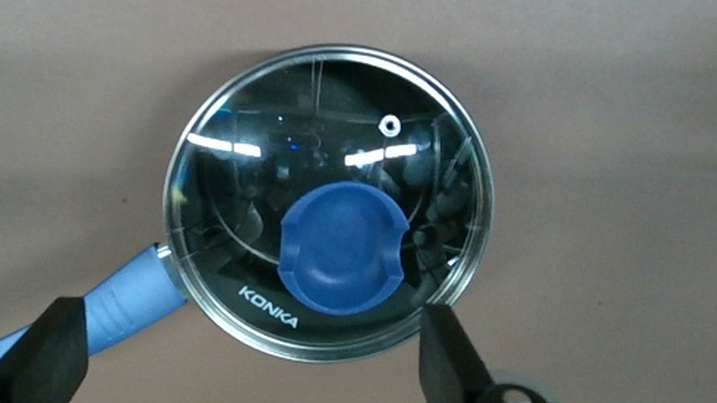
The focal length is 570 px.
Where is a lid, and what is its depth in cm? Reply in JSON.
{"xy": [329, 191], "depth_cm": 24.2}
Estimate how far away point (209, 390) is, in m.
0.403
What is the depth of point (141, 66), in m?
0.360
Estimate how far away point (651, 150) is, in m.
0.388
